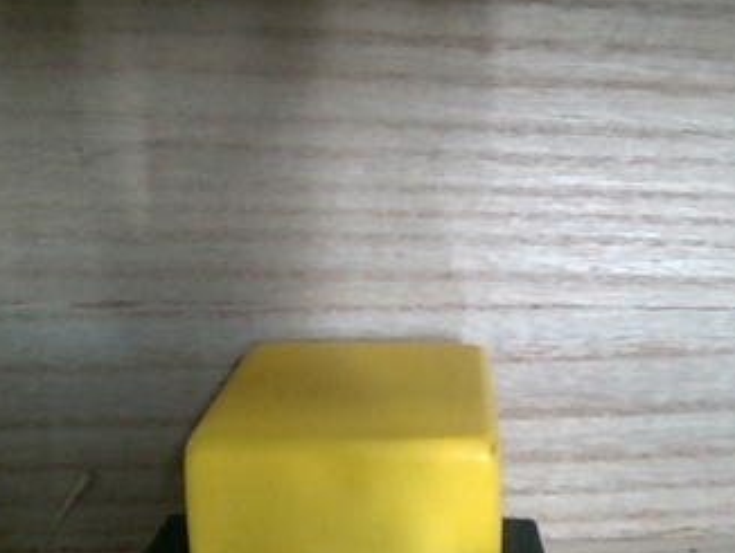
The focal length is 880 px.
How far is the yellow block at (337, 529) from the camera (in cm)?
14.0
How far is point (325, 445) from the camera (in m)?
0.14
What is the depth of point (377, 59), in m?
0.18
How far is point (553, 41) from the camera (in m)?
0.18
